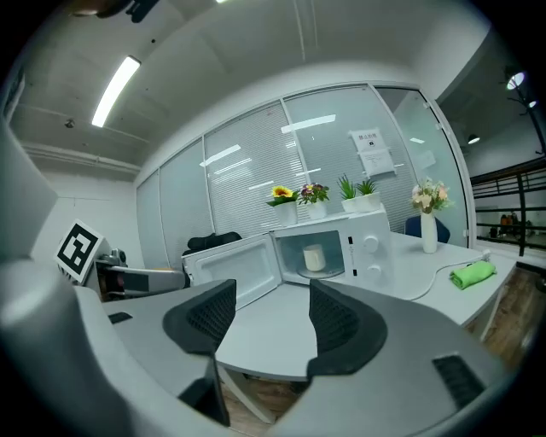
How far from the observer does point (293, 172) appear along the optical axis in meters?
1.15

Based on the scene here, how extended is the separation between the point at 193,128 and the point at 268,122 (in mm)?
1222

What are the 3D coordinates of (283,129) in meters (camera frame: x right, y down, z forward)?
(0.115, -0.905, 1.178)

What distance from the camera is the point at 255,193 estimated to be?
1.26 m

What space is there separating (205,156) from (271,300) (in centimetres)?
172.7

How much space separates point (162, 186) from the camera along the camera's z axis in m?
1.72

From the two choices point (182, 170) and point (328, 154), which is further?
point (182, 170)

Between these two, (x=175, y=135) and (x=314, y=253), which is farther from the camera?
(x=175, y=135)

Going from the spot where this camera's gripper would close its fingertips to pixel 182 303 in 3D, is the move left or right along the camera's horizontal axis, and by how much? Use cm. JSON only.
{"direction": "left", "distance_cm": 3.8}

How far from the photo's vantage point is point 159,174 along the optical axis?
175.9cm

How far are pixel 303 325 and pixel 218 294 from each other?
0.34 metres

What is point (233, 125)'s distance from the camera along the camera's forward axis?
135.6cm

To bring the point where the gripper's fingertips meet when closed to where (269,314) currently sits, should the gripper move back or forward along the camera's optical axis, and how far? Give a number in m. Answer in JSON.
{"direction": "forward", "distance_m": 0.249}

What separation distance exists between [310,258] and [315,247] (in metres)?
0.05

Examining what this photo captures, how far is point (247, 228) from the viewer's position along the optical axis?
50.21 inches

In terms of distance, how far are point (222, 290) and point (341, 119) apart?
1.55 meters

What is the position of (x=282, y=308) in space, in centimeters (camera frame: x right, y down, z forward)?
(3.4, 30.3, 37.3)

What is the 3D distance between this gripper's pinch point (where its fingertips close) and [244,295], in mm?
412

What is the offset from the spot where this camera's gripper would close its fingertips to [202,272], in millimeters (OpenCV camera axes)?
(-216, 125, 256)

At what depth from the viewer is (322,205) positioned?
1.581 ft

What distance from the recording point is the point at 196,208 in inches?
57.98

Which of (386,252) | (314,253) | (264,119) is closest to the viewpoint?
(386,252)

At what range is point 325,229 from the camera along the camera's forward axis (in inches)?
15.26

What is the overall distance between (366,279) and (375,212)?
0.18 m

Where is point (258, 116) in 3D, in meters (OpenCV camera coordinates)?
(-0.167, -1.163, 1.267)

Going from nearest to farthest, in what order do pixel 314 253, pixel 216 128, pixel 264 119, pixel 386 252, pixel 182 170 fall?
pixel 386 252 → pixel 314 253 → pixel 264 119 → pixel 216 128 → pixel 182 170
